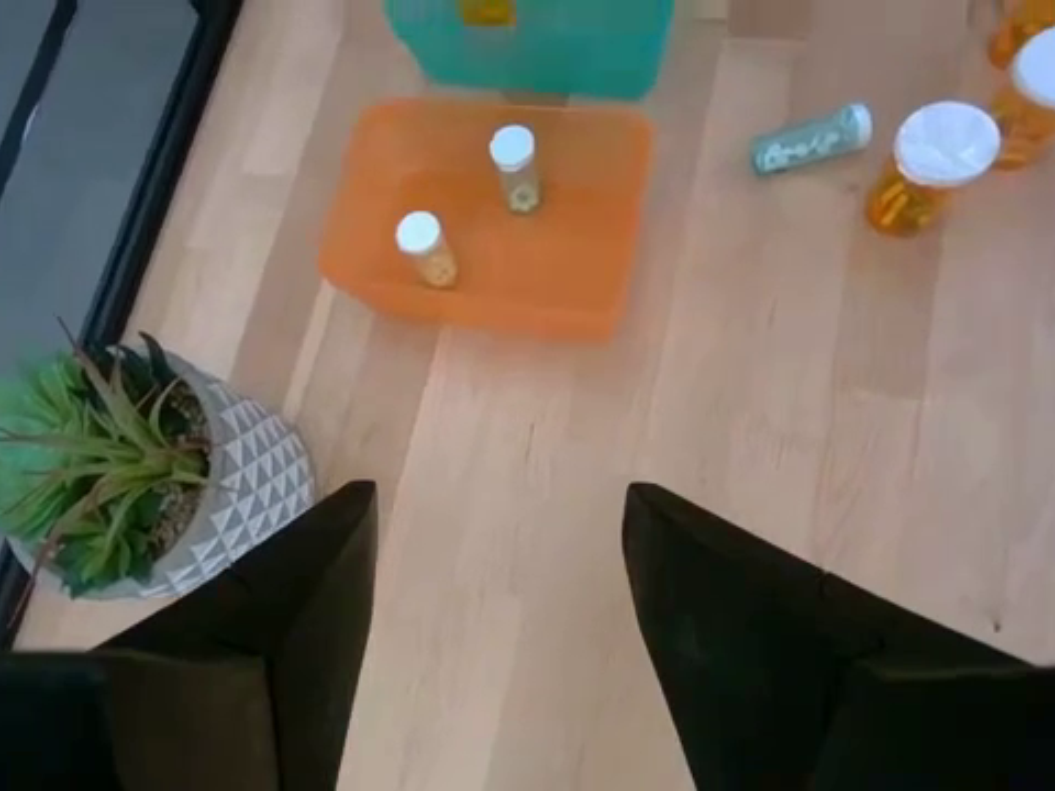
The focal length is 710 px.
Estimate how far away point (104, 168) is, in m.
1.72
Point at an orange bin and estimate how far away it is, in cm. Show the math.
Location: (543, 260)
Endpoints: (340, 189), (638, 231)
Apparent size = sqrt((638 - 340)**2 + (231 - 189)**2) = 301 px
Physical size ~ 19.2 cm
Distance = focal length * physical size / apparent size = 710 * 19.2 / 301 = 45.3 cm
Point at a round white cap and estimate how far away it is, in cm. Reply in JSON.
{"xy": [513, 141], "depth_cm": 42.5}
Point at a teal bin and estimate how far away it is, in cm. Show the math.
Location: (583, 45)
Endpoints: (409, 49), (662, 49)
Apparent size = 662 - 409 = 253 px
Physical size ~ 16.9 cm
Distance = focal length * physical size / apparent size = 710 * 16.9 / 253 = 47.4 cm
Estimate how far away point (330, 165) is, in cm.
52.9
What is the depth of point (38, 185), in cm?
175.9
